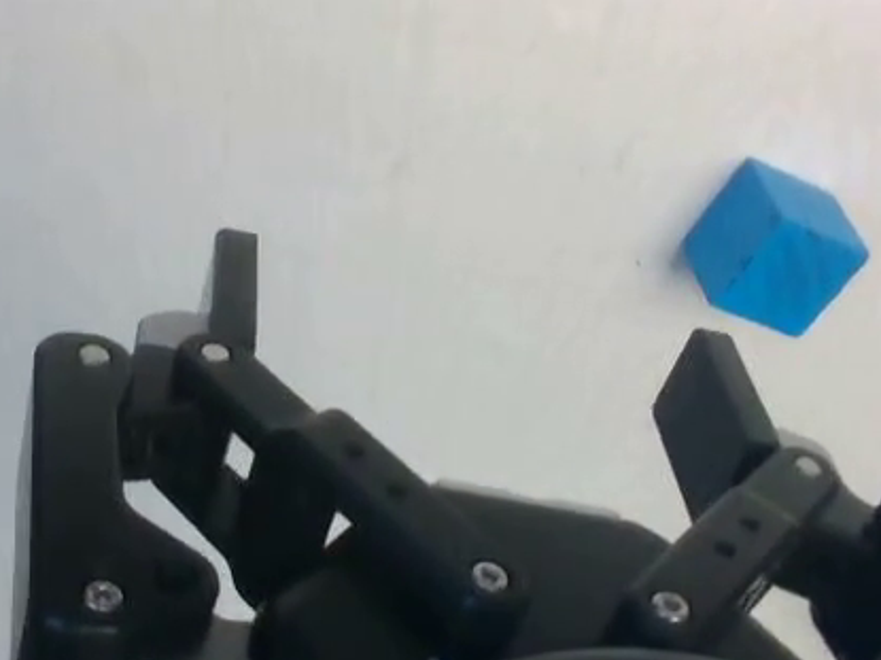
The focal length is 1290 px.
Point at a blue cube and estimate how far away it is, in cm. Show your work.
Position in the image: (771, 242)
Opposite edges: (711, 202), (833, 298)
Apparent span = √((833 − 711)² + (298 − 202)²) = 155 px
True span ≈ 6.9 cm
Depth = focal length × true span ÷ apparent span = 1290 × 6.9 ÷ 155 = 57.4 cm
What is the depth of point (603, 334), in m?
0.64
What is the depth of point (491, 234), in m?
0.60
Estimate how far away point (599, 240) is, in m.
0.60
